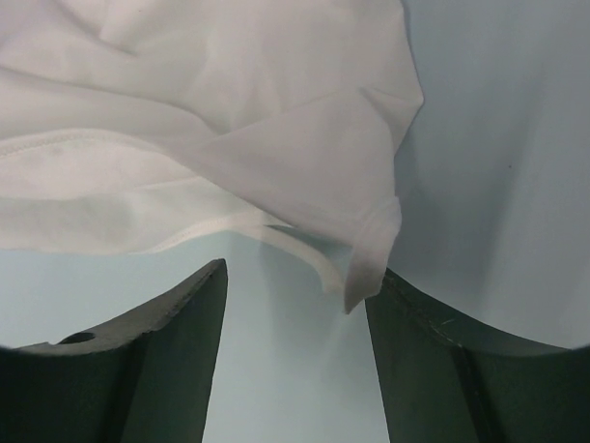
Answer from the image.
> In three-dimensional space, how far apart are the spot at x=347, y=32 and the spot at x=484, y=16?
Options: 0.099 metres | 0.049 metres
0.049 metres
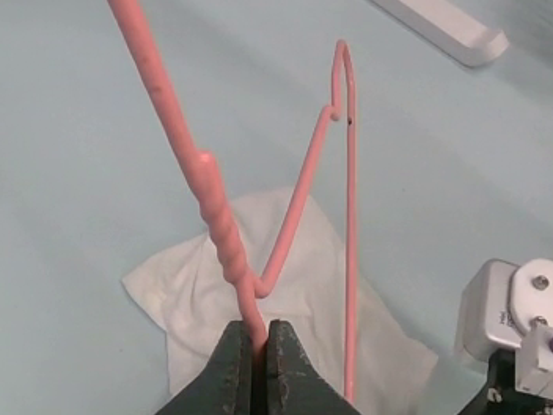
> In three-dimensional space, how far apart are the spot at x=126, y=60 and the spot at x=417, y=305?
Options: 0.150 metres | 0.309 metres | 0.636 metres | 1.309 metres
0.309 metres
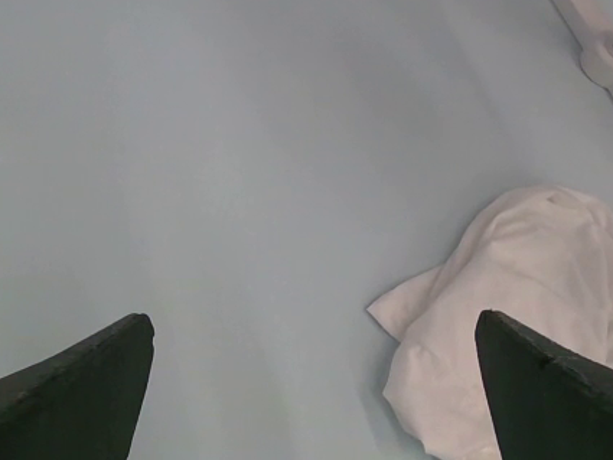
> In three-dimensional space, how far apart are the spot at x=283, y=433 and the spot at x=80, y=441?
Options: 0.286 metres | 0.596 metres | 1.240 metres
0.286 metres
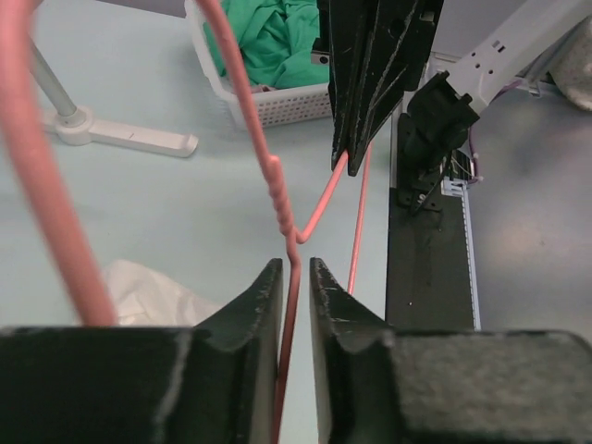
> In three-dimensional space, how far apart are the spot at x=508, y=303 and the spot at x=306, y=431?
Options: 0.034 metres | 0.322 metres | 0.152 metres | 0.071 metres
0.322 metres
